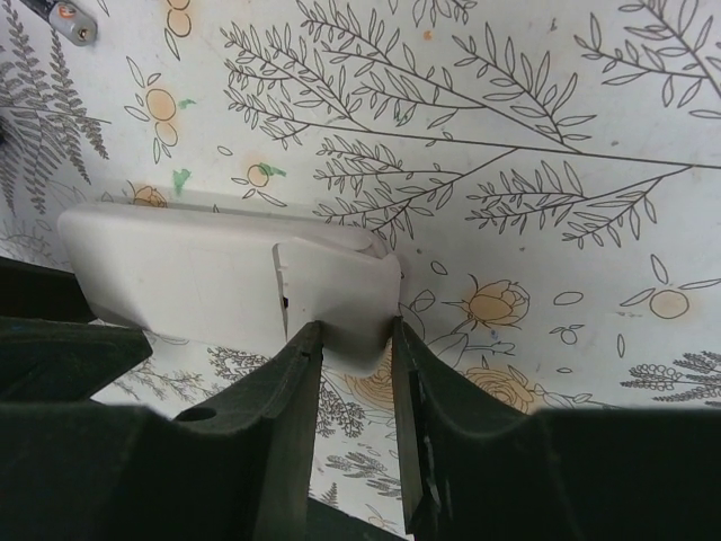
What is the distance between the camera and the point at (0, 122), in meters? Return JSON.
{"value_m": 0.191}
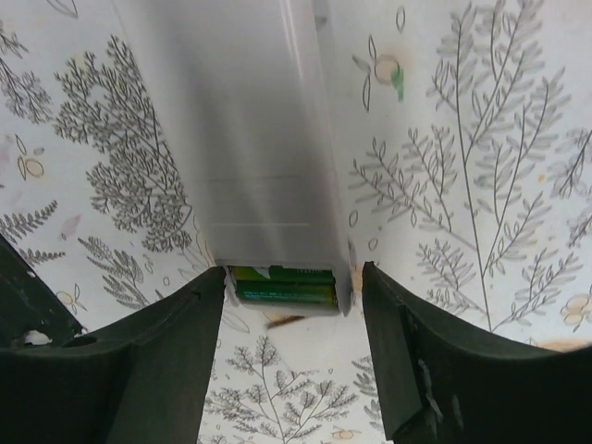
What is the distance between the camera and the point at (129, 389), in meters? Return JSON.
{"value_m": 0.065}
